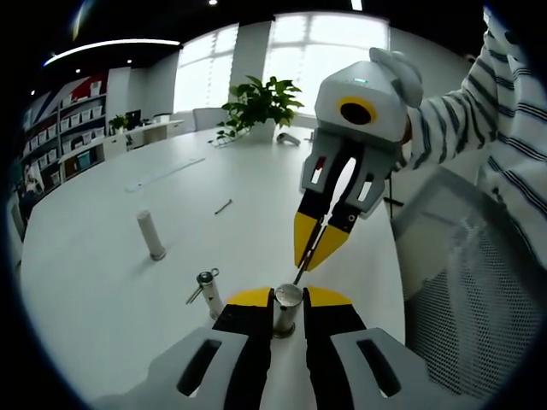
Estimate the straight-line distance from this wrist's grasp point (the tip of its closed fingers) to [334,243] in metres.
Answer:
0.056

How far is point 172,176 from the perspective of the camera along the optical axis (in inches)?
16.35

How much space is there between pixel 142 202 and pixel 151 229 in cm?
18.8

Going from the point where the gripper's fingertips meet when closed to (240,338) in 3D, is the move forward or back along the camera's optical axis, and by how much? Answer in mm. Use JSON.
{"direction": "back", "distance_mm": 60}

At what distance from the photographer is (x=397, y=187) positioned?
2.234 meters

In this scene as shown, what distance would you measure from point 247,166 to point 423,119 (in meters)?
0.469

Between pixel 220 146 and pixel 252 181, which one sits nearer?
pixel 252 181

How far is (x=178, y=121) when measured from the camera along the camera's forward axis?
251.3cm

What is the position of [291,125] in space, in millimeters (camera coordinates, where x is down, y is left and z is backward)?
(-1230, -91, -2441)

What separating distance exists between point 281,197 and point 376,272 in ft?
0.764

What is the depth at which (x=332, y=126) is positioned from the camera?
14.0 centimetres

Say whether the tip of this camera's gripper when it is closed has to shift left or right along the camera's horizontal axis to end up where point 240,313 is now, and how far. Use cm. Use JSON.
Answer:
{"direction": "left", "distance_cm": 2.5}

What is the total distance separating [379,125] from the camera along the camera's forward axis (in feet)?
0.358

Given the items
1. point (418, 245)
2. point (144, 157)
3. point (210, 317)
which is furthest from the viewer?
point (144, 157)

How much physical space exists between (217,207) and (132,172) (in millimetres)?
409

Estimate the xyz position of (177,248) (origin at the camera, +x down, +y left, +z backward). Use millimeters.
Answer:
(53, 150, -216)

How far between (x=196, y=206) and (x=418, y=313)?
1.336 ft

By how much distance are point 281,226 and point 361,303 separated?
0.550ft

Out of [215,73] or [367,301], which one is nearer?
[367,301]

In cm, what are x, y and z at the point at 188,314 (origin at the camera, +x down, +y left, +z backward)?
(10.6, 9.8, -14.1)

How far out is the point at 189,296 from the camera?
159 mm

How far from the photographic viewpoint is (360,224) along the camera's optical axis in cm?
32.3

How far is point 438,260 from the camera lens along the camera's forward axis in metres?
0.207

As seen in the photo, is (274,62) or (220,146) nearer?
(220,146)

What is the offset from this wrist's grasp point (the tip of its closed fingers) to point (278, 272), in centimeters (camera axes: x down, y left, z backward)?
(1.7, 1.2, -9.5)

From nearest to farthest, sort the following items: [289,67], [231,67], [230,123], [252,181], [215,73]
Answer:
[252,181]
[230,123]
[289,67]
[231,67]
[215,73]

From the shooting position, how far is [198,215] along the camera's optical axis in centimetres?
28.6
